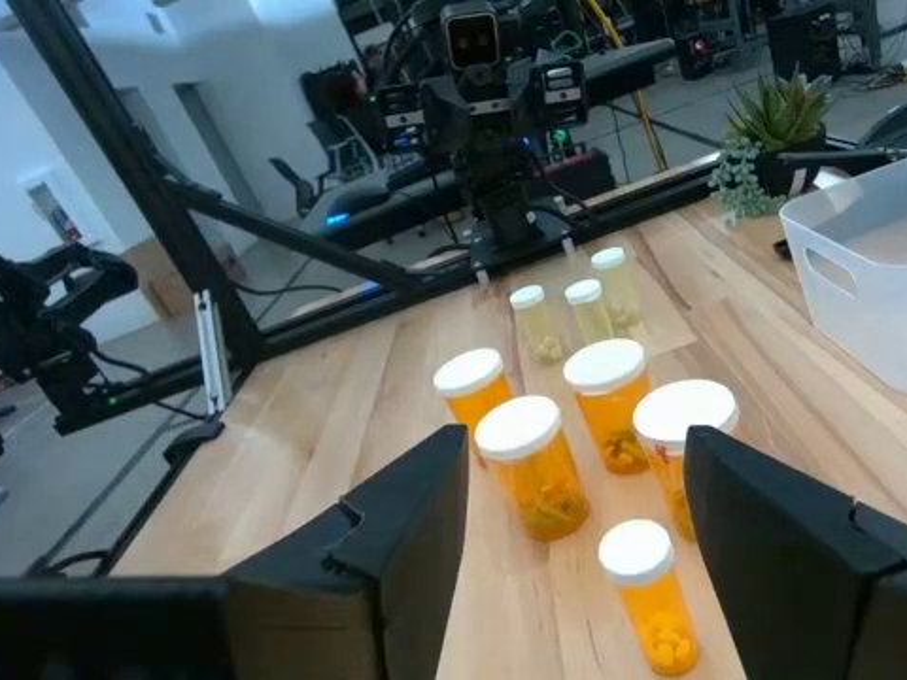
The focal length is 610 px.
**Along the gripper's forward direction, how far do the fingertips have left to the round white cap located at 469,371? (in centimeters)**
Estimated 25.8 cm.

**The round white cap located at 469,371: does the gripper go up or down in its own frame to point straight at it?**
Go down.

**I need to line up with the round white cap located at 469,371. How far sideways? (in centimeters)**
That's 4.9 cm left.

